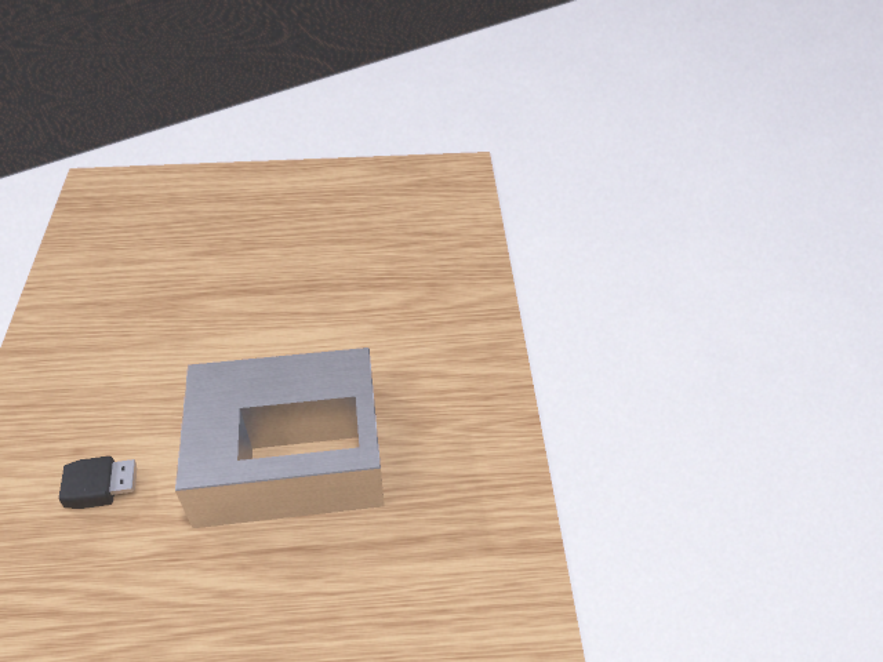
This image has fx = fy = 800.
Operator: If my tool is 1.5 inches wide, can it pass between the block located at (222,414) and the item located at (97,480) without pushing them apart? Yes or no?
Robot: No
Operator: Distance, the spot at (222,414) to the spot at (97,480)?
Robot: 2.3 inches
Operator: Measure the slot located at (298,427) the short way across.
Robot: 1.0 inches
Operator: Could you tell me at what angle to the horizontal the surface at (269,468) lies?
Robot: 0 degrees
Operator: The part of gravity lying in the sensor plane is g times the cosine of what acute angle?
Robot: 48 degrees
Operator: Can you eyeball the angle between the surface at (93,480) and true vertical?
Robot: 90 degrees
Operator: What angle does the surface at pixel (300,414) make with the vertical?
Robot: 0 degrees
